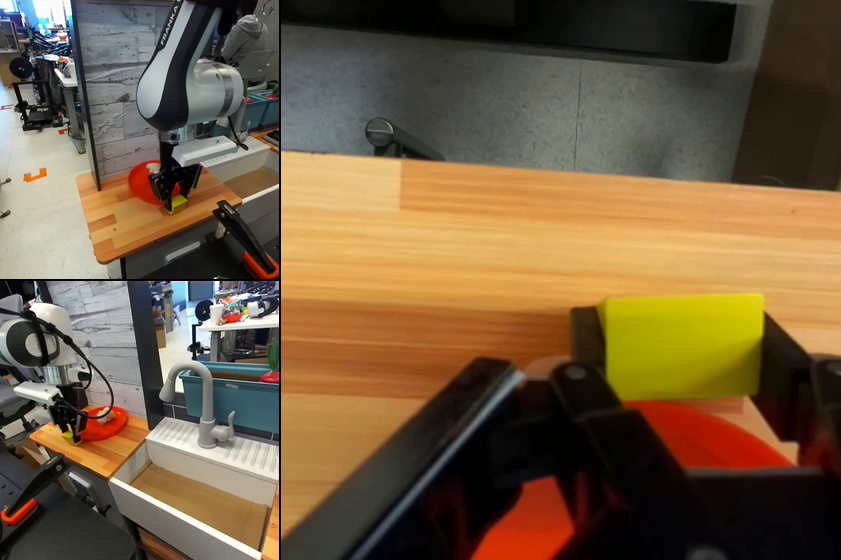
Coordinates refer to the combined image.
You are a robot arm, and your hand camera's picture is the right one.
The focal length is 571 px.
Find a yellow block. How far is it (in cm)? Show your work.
Position in the image: (684, 347)
Edge pixels: (681, 296), (684, 399)
Apparent size = sqrt((684 - 681)**2 + (399 - 296)**2) = 103 px
Physical size ~ 2.8 cm
Distance from the camera = focal length * physical size / apparent size = 571 * 2.8 / 103 = 15.5 cm
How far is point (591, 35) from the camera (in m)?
0.672
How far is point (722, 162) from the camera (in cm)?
75.1
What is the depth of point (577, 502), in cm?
10.5
